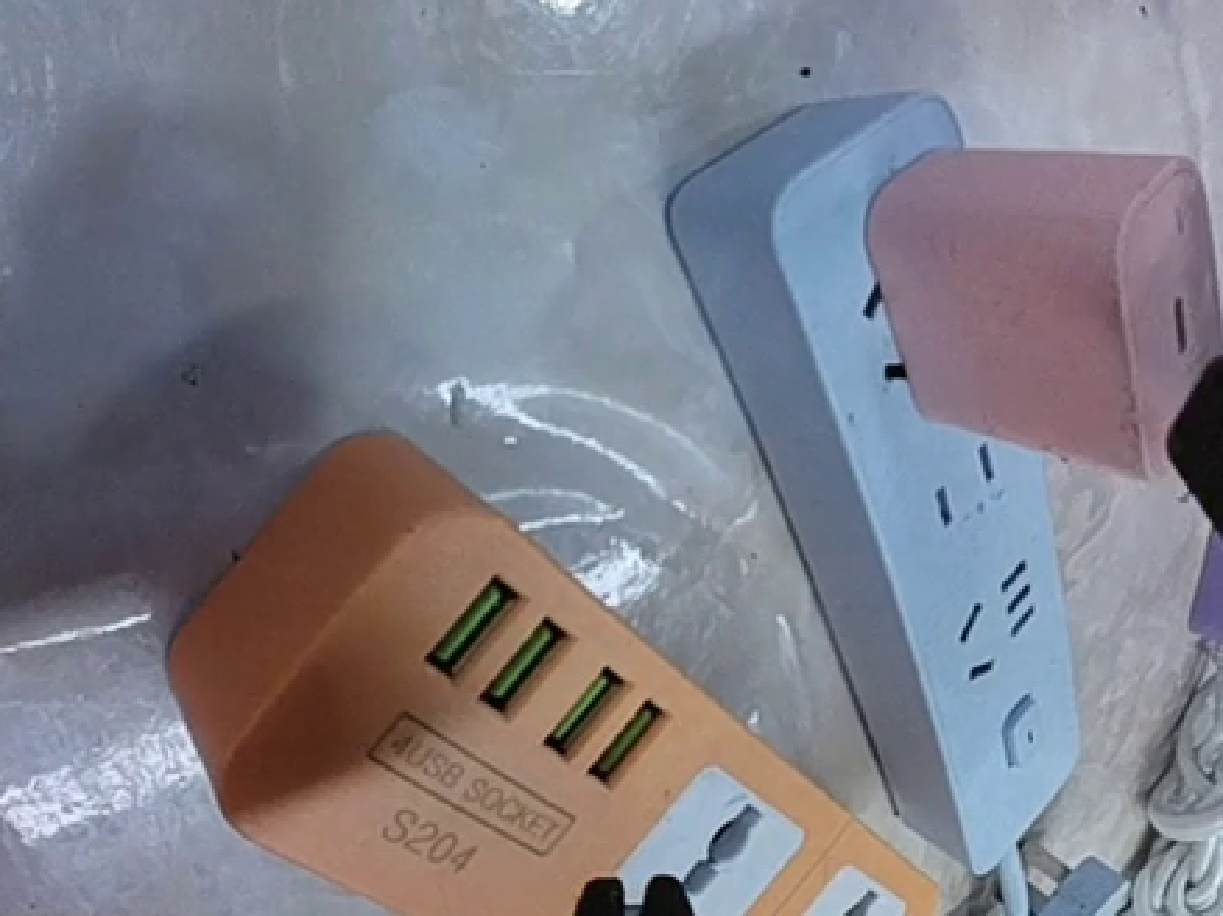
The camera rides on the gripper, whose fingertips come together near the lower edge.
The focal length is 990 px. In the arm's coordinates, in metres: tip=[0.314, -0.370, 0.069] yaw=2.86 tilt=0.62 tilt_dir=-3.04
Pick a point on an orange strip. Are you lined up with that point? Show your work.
Orange strip: at (534, 733)
Where the gripper would land if lowered straight down: (501, 790)
Gap right in the picture ≈ 0.005 m
Gap up in the picture ≈ 0.007 m
Picture right, in the arm's axes = (cos(yaw), sin(yaw)) = (cos(2.86), sin(2.86)) = (-0.961, 0.278)
Picture up, in the arm's axes = (-sin(yaw), cos(yaw)) = (-0.278, -0.961)
Move = gap right × picture right + gap up × picture up = 0.005 × (-0.961, 0.278) + 0.007 × (-0.278, -0.961) = (-0.007, -0.005) m
Target = tip + move = (0.314, -0.370) + (-0.007, -0.005) = (0.307, -0.375) m
Distance to move = √((-0.007)² + (-0.005)²) = 0.009 m
Lined up (within 0.02 m)? 0.009 < 0.02, so yes
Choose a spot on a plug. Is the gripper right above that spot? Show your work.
Plug: at (1034, 300)
Where the gripper would land if lowered straight down: (501, 790)
Gap right in the picture ≈ 0.065 m
Gap up in the picture ≈ 0.057 m
Picture right, in the arm's axes = (cos(yaw), sin(yaw)) = (cos(2.86), sin(2.86)) = (-0.961, 0.278)
Picture up, in the arm's axes = (-sin(yaw), cos(yaw)) = (-0.278, -0.961)
Move = gap right × picture right + gap up × picture up = 0.065 × (-0.961, 0.278) + 0.057 × (-0.278, -0.961) = (-0.078, -0.037) m
Target = tip + move = (0.314, -0.370) + (-0.078, -0.037) = (0.236, -0.407) m
Distance to move = √((-0.078)² + (-0.037)²) = 0.086 m
Lined up (within 0.02 m)? 0.086 ≥ 0.02, so no
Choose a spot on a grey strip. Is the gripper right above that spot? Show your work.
Grey strip: at (894, 512)
Where the gripper would land if lowered straight down: (501, 790)
Gap right in the picture ≈ 0.073 m
Gap up in the picture ≈ 0.020 m
Picture right, in the arm's axes = (cos(yaw), sin(yaw)) = (cos(2.86), sin(2.86)) = (-0.961, 0.278)
Picture up, in the arm's axes = (-sin(yaw), cos(yaw)) = (-0.278, -0.961)
Move = gap right × picture right + gap up × picture up = 0.073 × (-0.961, 0.278) + 0.020 × (-0.278, -0.961) = (-0.076, 0.001) m
Target = tip + move = (0.314, -0.370) + (-0.076, 0.001) = (0.238, -0.369) m
Distance to move = √((-0.076)² + 0.001²) = 0.076 m
Lined up (within 0.02 m)? 0.076 ≥ 0.02, so no
